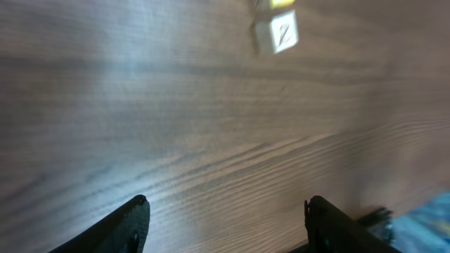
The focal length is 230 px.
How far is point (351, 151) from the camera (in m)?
0.391
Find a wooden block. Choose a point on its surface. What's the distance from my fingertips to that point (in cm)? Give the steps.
Where the fingertips would meet: at (223, 207), depth ~ 9.5 cm
Wooden block: at (277, 31), depth ~ 21.8 cm
Forward = object depth - fingertip depth = 21.8 - 9.5 = 12.3 cm
Right of the fingertips ~ 5.0 cm
Down from the fingertips ~ -12.5 cm
Distance = sqrt(forward**2 + right**2 + down**2) = sqrt(12.3**2 + 5.0**2 + (-12.5)**2) = 18.2 cm
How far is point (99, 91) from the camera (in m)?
0.183
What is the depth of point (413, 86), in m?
0.439
